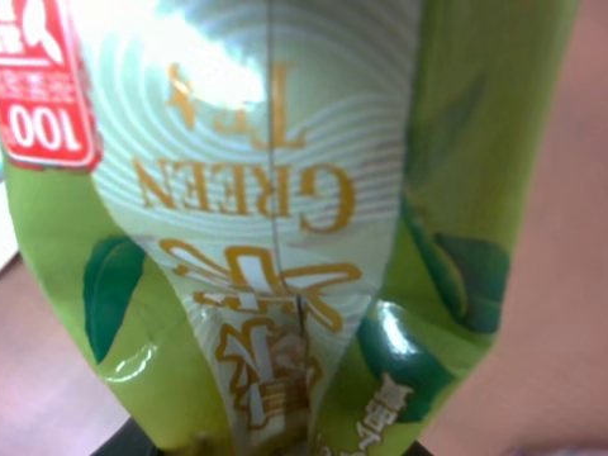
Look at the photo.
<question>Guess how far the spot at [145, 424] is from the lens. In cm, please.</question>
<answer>5.9</answer>
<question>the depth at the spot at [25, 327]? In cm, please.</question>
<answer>30.7</answer>
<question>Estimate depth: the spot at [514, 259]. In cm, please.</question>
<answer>34.7</answer>
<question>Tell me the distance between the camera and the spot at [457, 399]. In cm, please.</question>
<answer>34.4</answer>
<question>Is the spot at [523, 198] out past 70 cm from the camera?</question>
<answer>Nope</answer>
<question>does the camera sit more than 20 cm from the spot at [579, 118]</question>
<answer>Yep</answer>
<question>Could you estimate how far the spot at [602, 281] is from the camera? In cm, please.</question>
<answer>35.5</answer>
